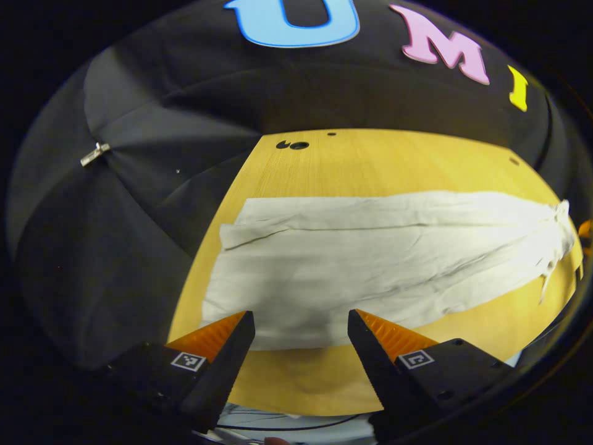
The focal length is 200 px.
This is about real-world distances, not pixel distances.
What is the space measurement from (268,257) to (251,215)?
94 mm

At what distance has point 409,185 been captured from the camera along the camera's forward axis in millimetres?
300

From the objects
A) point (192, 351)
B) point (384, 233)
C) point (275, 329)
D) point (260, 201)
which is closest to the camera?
point (192, 351)

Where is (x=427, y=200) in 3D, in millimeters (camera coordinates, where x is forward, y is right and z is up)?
(260, 206, 40)

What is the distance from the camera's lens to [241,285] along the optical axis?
0.694ft

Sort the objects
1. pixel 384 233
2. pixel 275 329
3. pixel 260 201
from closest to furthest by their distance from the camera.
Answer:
pixel 275 329, pixel 384 233, pixel 260 201

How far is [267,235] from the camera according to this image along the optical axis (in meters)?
0.259

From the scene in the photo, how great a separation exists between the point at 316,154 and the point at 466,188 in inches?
13.17

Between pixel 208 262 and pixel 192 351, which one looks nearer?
pixel 192 351

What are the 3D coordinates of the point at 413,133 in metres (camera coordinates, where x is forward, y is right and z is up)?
(0.462, 0.350, 0.307)

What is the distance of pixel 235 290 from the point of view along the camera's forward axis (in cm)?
20.8

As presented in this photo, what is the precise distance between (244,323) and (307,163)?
357 millimetres

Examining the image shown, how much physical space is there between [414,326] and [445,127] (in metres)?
0.592

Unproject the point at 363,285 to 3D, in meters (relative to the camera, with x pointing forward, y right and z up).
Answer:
(0.188, 0.070, -0.075)

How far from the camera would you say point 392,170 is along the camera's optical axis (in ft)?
1.107

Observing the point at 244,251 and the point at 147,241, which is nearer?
the point at 244,251

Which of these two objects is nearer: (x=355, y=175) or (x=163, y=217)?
(x=355, y=175)

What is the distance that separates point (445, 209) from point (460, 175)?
0.163m

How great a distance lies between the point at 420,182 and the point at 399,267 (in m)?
0.210

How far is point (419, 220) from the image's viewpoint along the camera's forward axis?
0.774ft

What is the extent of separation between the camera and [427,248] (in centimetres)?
20.4

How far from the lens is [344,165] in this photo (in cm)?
36.9

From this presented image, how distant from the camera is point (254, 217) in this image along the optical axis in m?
0.293
